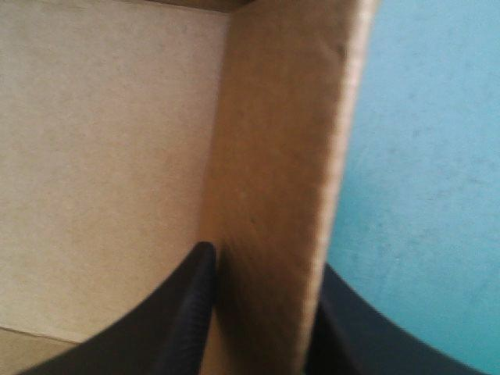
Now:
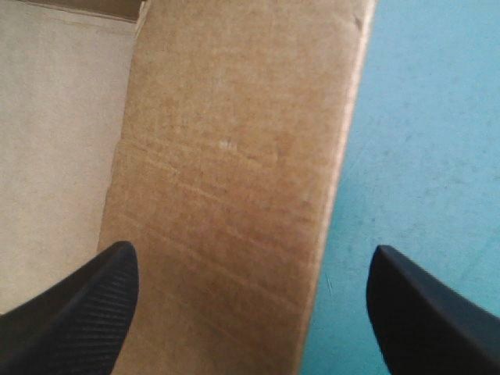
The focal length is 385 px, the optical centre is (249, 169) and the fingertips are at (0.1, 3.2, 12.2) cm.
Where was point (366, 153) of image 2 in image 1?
[369, 152]
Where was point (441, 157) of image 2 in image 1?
[455, 154]
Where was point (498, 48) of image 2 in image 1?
out of view
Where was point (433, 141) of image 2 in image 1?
[445, 136]
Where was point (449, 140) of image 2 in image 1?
[463, 134]
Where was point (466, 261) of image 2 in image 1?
[487, 269]
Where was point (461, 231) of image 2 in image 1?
[479, 236]
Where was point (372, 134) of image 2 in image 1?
[375, 130]
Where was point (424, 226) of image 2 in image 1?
[437, 232]
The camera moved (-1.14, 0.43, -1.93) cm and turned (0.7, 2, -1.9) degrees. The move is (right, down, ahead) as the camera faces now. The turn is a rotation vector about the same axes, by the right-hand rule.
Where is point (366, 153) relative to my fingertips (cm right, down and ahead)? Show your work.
Same point in image 1: (369, 152)
Lens distortion: small
Corrected for the turn = (369, 152) rotated by (-0.7, -2, 1.9) degrees = (355, 161)
Shift in x = 355 − 366 = -11 px
Pixels from centre = 355 − 249 = 106 px
Depth = (focal length × move right − pixels from centre × move ahead) ÷ shift = (385 × (-1.14) − 106 × (-1.93)) ÷ (-11) = (-438.9 − (-204.58)) ÷ (-11) = -234.32 ÷ (-11) = 21.3 cm
Right of the camera = (x − centre x) × depth ÷ focal length = (366 − 249) × 21.3 ÷ 385 = 6.5 cm
Down from the camera = (y − centre y) × depth ÷ focal length = (153 − 169) × 21.3 ÷ 385 = -0.9 cm
From the fingertips = (right, down, depth) − fingertips = (6.5, -0.9, 21.3) − (0.1, 3.2, 12.2) = (6.4, -4.1, 9.1) cm
Would the fingertips close on that exact spot? no
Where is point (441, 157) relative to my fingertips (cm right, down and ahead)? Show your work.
Same point in image 1: (455, 154)
Lens distortion: small
Corrected for the turn = (455, 154) rotated by (-0.7, -2, 1.9) degrees = (438, 165)
Shift in y = 165 − 157 = 8 px, too small to triangulate
Depth ≈ 20.3 cm
Right of the camera = (x − centre x) × depth ÷ focal length = (441 − 249) × 20.3 ÷ 385 = 10.1 cm
Down from the camera = (y − centre y) × depth ÷ focal length = (157 − 169) × 20.3 ÷ 385 = -0.6 cm
From the fingertips = (right, down, depth) − fingertips = (10.1, -0.6, 20.3) − (0.1, 3.2, 12.2) = (10.0, -3.8, 8.1) cm
Would the fingertips close on that exact spot? no
